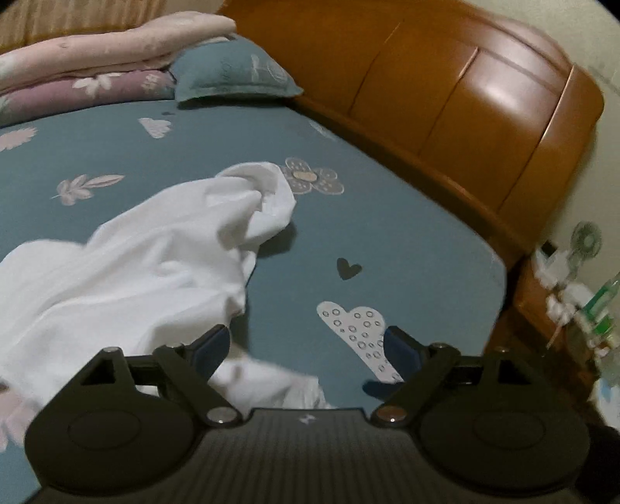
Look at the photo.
(1) What's the camera depth reading for the surface at x=496, y=84?
A) 509 mm B) 293 mm C) 884 mm D) 169 mm
Solution: A) 509 mm
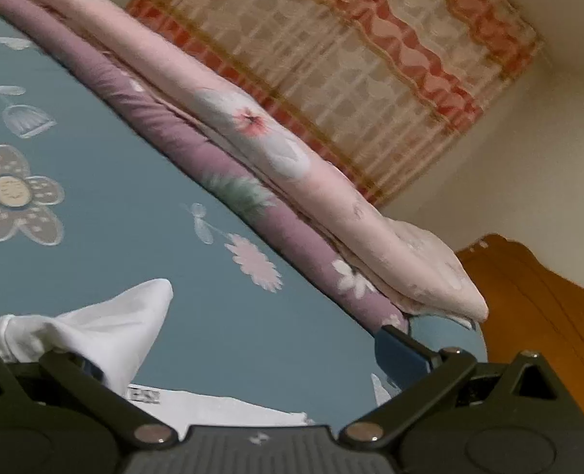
(2) What's the camera depth reading for the surface at x=309, y=111?
A) 1074 mm B) 2204 mm C) 4522 mm D) 9280 mm
Solution: B) 2204 mm
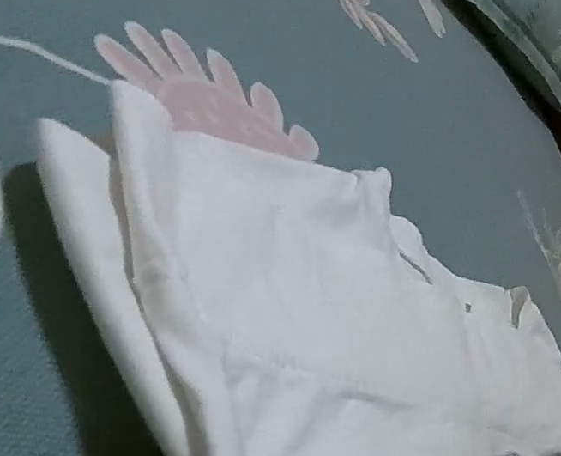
(3) What's the camera depth reading for the surface at x=123, y=52?
A) 300 mm B) 208 mm
Solution: B) 208 mm
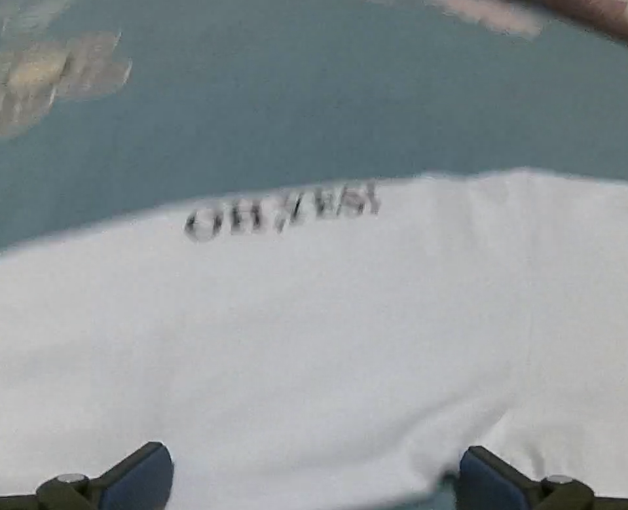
(4) What's the camera depth reading for the surface at x=444, y=446?
A) 71 mm B) 149 mm C) 103 mm
Solution: B) 149 mm
